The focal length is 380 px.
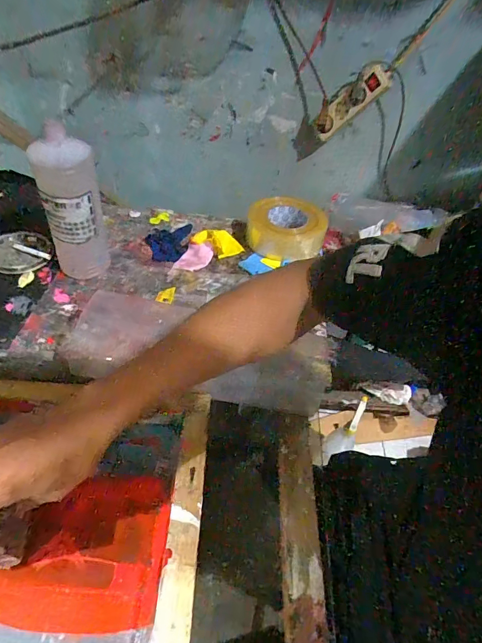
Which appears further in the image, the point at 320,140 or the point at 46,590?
the point at 320,140

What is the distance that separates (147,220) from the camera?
2.549 ft

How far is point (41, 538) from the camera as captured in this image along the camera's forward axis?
1.244 ft

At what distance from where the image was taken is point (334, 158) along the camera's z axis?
1136 millimetres

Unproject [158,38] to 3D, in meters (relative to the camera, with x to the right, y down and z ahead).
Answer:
(-0.157, -0.535, 0.727)

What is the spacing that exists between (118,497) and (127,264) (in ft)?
1.32

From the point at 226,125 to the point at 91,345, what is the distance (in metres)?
0.71

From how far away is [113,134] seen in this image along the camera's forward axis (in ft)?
3.61

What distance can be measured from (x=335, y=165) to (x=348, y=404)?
0.72 m

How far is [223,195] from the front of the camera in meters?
1.38

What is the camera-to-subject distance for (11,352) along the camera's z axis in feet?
1.75

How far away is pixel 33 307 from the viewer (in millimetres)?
597

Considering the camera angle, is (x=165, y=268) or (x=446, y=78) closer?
(x=165, y=268)

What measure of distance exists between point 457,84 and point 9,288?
3.438 feet

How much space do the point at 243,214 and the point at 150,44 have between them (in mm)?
744

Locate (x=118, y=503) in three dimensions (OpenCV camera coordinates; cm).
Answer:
(-12.9, 19.2, 40.3)

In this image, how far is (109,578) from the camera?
0.36 meters

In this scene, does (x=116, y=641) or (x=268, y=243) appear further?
(x=268, y=243)

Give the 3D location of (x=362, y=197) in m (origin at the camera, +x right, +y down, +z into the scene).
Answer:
(0.327, -0.333, 1.033)

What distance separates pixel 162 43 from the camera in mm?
742

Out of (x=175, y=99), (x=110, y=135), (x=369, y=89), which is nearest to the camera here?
(x=369, y=89)

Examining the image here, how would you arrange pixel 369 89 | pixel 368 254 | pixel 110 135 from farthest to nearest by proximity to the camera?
pixel 110 135, pixel 369 89, pixel 368 254

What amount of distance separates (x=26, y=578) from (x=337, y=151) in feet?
3.79
